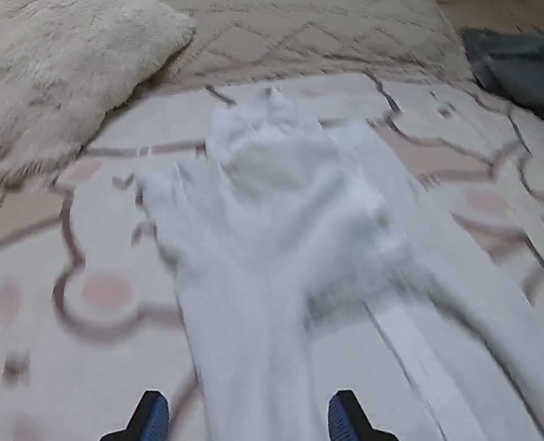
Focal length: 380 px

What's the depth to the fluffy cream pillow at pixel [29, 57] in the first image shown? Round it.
Approximately 15 inches

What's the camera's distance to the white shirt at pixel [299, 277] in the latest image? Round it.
Approximately 12 inches

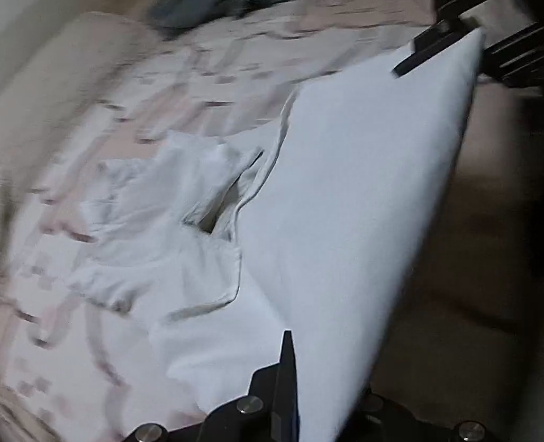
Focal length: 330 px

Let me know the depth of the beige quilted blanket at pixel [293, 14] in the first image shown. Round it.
Approximately 23 inches

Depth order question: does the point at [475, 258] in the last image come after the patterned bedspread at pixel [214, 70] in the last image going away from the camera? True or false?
False

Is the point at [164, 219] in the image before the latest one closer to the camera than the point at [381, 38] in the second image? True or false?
True

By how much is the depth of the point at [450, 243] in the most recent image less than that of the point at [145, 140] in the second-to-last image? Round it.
7 inches

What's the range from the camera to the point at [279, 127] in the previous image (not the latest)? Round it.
Approximately 18 inches

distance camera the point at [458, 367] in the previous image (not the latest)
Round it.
Approximately 10 inches

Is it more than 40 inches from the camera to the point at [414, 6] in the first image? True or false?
False

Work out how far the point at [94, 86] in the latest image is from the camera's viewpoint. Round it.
Approximately 29 inches

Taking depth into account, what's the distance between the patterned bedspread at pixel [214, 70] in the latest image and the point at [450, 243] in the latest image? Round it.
Approximately 21 inches

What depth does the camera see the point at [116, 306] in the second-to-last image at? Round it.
Approximately 11 inches

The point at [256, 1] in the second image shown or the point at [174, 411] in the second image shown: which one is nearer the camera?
The point at [174, 411] in the second image shown

